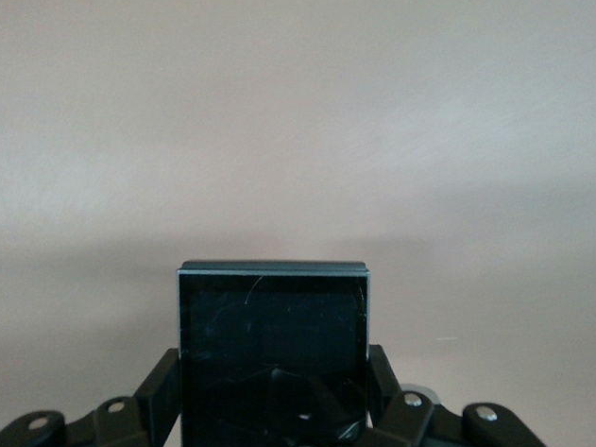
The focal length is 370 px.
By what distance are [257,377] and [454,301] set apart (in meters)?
0.178

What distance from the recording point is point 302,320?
0.463ft

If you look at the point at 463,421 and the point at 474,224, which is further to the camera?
the point at 474,224

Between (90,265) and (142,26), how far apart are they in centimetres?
16.9

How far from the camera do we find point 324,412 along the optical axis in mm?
142

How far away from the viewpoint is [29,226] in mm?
256

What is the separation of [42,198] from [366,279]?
0.238m

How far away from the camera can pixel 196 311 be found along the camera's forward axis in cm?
14.1

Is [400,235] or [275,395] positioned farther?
[400,235]

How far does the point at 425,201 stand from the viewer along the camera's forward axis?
258 millimetres

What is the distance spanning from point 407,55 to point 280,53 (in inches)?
3.43

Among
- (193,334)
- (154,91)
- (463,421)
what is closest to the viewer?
(463,421)

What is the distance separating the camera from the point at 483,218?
259mm

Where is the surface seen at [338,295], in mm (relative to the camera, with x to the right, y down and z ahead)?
(16, 28, 140)

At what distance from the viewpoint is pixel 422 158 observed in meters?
0.256

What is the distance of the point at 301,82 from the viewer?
0.251 meters

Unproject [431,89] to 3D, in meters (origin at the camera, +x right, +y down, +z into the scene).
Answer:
(0.092, -0.093, 0.252)

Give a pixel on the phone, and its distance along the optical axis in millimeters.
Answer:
[273, 356], 142 millimeters
